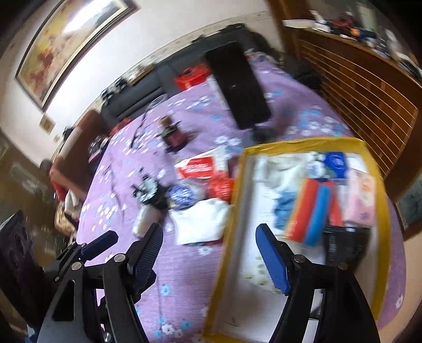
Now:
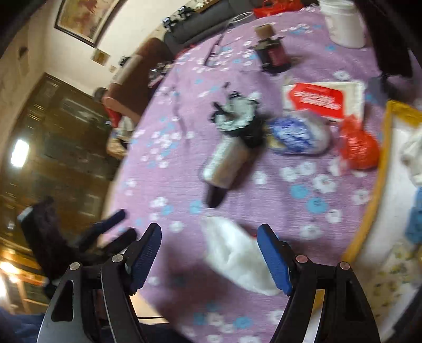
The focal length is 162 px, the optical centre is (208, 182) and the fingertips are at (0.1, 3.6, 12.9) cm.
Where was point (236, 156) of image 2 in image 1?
[151, 215]
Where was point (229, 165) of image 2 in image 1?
[147, 222]
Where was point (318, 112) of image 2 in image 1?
[197, 175]
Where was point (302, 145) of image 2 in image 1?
[186, 201]
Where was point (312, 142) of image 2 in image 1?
[193, 197]
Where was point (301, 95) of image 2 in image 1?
[186, 168]
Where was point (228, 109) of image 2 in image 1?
[142, 187]
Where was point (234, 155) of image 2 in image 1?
[149, 215]
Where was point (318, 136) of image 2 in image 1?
[196, 192]
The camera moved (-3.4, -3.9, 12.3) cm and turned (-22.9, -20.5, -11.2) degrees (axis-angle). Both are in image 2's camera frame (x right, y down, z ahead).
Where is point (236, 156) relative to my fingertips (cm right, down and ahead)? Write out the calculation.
In image 1: (151, 215)
Lens distortion: too large to triangulate
Estimated depth ≈ 20.3 cm
Right of the camera = (x − centre x) × depth ÷ focal length = (236 − 208) × 20.3 ÷ 162 = 3.5 cm
Down from the camera = (y − centre y) × depth ÷ focal length = (156 − 182) × 20.3 ÷ 162 = -3.3 cm
Offset = (right, down, depth) − fingertips = (3.5, -3.3, 20.3) − (0.1, 3.6, 12.9) = (3.4, -6.9, 7.4) cm
Between the fingers? no
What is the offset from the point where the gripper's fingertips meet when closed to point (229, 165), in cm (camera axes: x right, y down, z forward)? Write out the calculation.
In image 1: (147, 222)
Lens distortion: too large to triangulate
Estimated depth ≈ 20.2 cm
Right of the camera = (x − centre x) × depth ÷ focal length = (229 − 208) × 20.2 ÷ 162 = 2.6 cm
Down from the camera = (y − centre y) × depth ÷ focal length = (165 − 182) × 20.2 ÷ 162 = -2.1 cm
Offset = (right, down, depth) − fingertips = (2.6, -2.1, 20.2) − (0.1, 3.6, 12.9) = (2.5, -5.7, 7.3) cm
Between the fingers? no
